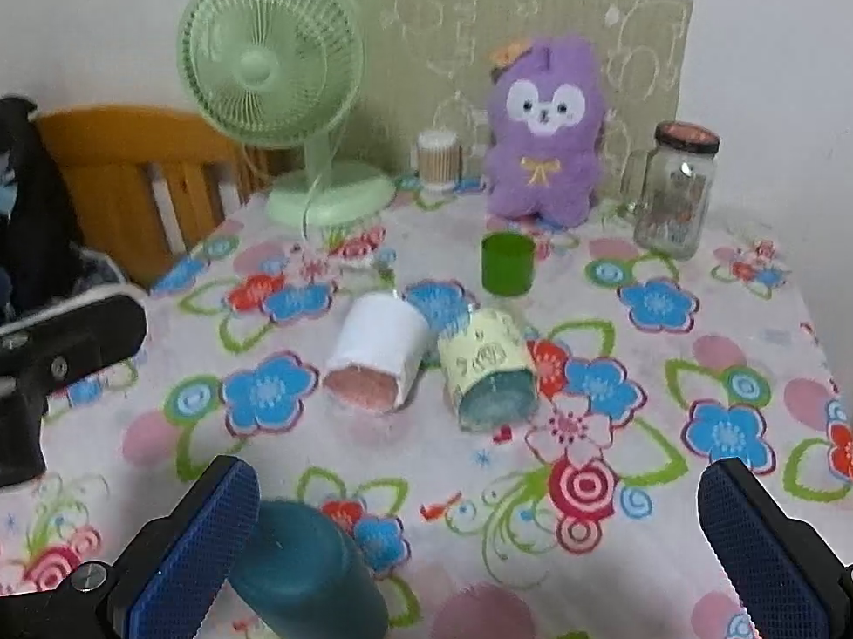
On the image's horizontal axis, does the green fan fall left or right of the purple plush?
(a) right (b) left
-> (b) left
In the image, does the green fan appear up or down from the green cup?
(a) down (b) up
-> (b) up
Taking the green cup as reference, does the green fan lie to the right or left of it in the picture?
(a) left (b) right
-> (a) left
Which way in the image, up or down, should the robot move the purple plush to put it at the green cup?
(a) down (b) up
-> (a) down
